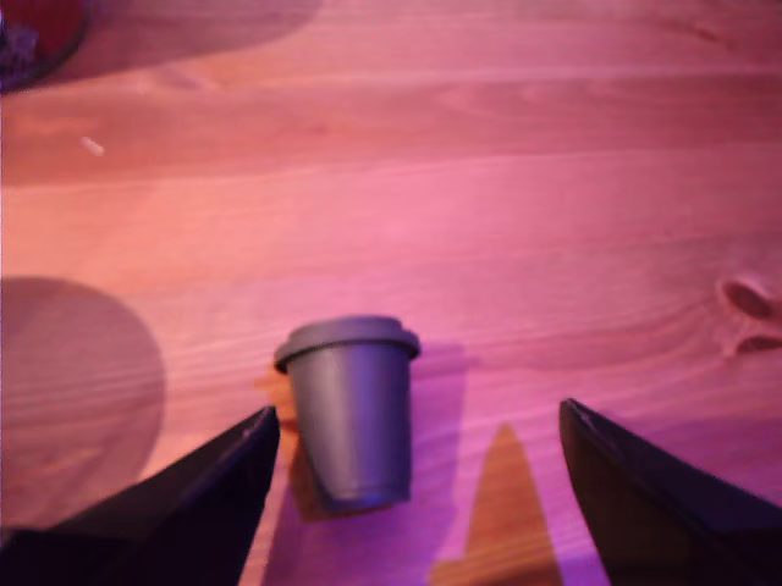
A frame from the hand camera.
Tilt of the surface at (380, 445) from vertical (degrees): 56°
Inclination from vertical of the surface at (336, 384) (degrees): 73°
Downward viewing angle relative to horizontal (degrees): 55°
